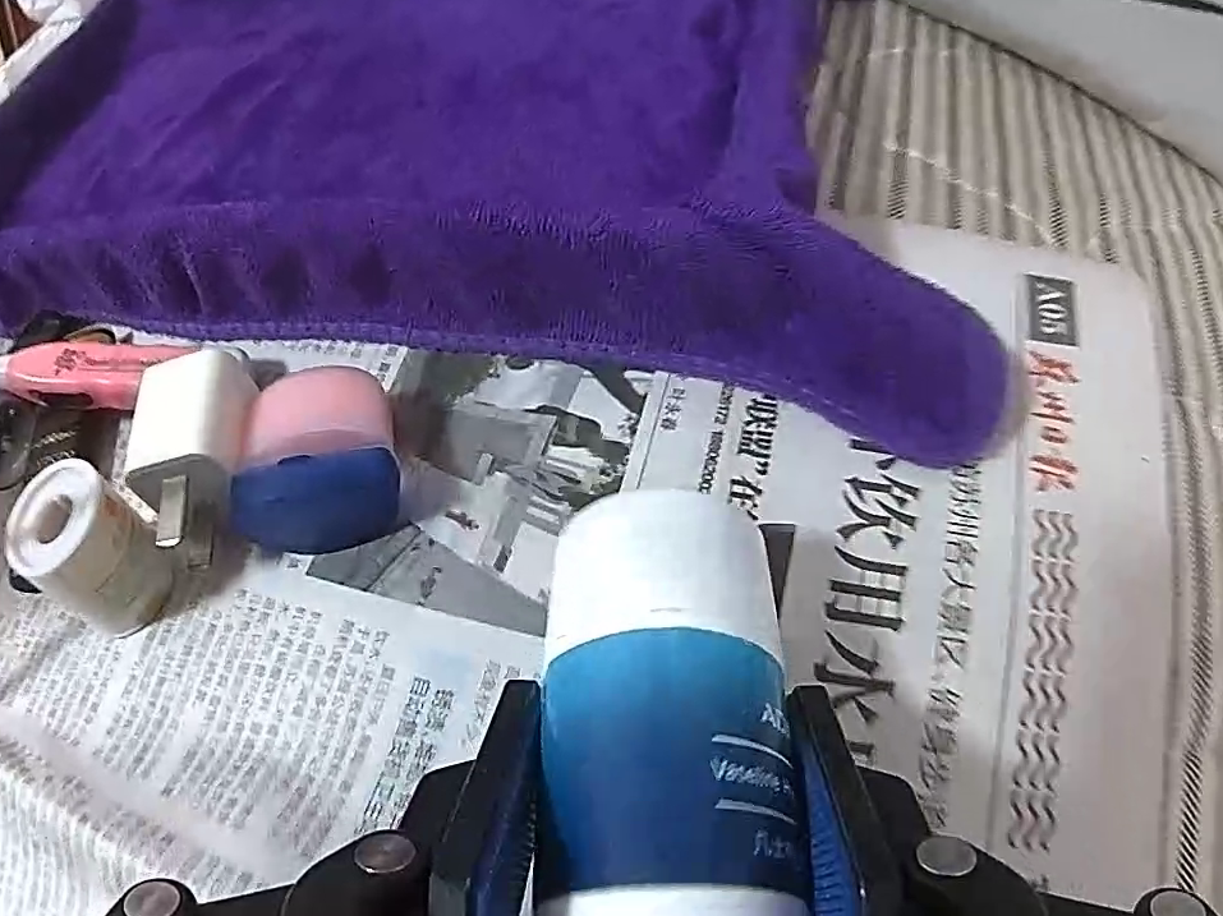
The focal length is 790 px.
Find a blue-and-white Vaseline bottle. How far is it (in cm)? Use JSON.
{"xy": [675, 884], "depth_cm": 8.1}
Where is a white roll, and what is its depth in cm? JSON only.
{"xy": [78, 538], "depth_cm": 12.4}
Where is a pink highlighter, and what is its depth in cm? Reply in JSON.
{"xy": [50, 371], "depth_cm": 15.7}
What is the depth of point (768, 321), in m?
0.148
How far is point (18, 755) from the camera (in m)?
0.128
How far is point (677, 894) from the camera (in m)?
0.080
